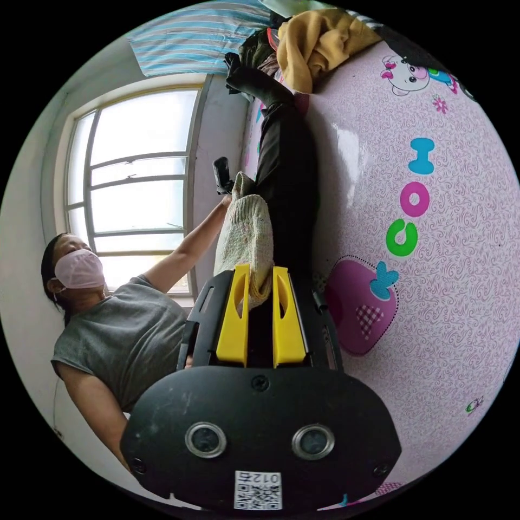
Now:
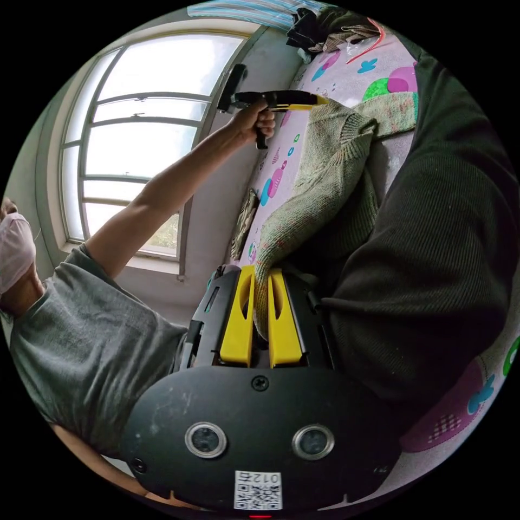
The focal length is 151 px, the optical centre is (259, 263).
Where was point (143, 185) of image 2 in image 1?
[149, 233]
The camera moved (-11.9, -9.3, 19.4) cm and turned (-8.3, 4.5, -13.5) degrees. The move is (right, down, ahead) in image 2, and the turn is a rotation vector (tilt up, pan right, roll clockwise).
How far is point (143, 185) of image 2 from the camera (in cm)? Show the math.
Match in image 1: (149, 233)
Lens distortion: too large to triangulate
Depth ~ 134.6 cm
